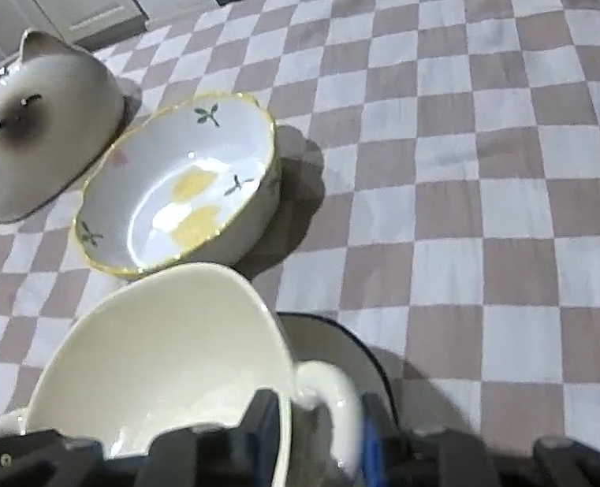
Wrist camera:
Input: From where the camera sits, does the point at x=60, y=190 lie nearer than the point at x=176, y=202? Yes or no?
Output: no
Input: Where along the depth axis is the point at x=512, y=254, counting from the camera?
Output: 11.2 inches
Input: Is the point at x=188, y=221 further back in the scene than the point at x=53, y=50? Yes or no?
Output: no
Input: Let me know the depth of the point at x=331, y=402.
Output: 5.1 inches
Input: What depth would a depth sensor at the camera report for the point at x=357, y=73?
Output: 16.5 inches
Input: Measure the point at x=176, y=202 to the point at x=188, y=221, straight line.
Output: 1.0 inches
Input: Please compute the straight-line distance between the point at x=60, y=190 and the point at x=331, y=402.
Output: 16.5 inches
